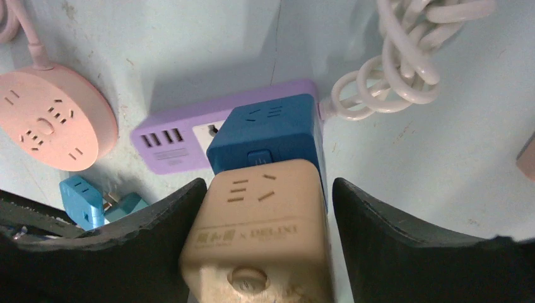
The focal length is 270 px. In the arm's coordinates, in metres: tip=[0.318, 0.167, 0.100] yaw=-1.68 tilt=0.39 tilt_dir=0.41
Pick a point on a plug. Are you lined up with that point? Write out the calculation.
Plug: at (255, 258)
Spot straight below the gripper: (268, 184)
Error right in the image ≈ 0.008 m (measured in the arm's xy plane; from this camera angle, the point appears left of the landing spot)
Error up in the image ≈ 0.014 m (measured in the arm's xy plane; from this camera angle, the point appears below the landing spot)
Image right, in the arm's axes = (cos(yaw), sin(yaw)) = (cos(-1.68), sin(-1.68)) = (-0.109, -0.994)
Image up, in the arm's axes = (-sin(yaw), cos(yaw)) = (0.994, -0.109)
Move = error right * image right + error up * image up = 0.008 * (-0.109, -0.994) + 0.014 * (0.994, -0.109) = (0.013, -0.009) m
Target = tip + move = (0.318, 0.167) + (0.013, -0.009) = (0.331, 0.158) m
Distance to move = sqrt(0.013^2 + (-0.009)^2) = 0.016 m
Lined up (within 0.02 m)? 0.016 < 0.02, so yes
